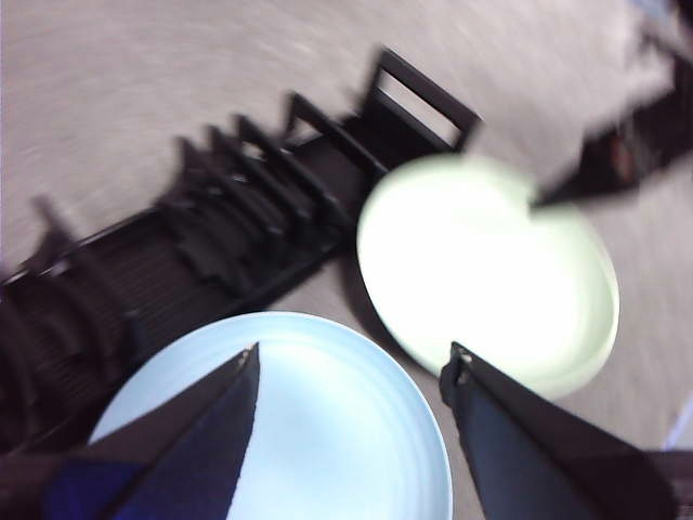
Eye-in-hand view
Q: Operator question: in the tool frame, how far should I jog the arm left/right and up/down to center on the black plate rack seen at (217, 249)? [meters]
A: You'd move 0.102 meters to the left and 0.048 meters down.
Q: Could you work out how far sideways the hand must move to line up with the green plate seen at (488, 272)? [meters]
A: Close to 0.110 meters to the right.
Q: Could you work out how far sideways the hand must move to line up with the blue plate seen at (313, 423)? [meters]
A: Close to 0.028 meters to the left.
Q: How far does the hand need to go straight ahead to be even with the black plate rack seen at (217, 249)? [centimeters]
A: About 23.6 centimeters, forward only.
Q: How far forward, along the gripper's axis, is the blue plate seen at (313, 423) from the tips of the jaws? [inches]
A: 6.2 inches from the fingertips.
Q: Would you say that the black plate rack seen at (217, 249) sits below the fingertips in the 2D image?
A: No.
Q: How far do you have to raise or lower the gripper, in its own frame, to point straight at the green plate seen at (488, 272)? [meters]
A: The TCP, moving up or down in the end effector's frame to center on the green plate seen at (488, 272), needs to go 0.080 meters down.
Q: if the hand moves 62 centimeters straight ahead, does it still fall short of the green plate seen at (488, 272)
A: No
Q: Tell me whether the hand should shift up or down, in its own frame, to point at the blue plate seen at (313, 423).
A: In gripper coordinates, the vertical direction toward the blue plate seen at (313, 423) is down.
